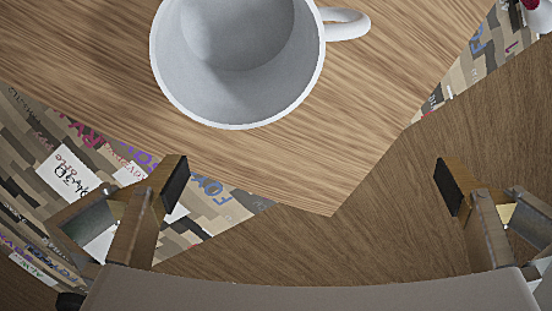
[INFO] the bulb at (537, 11) left or right of hand: Right
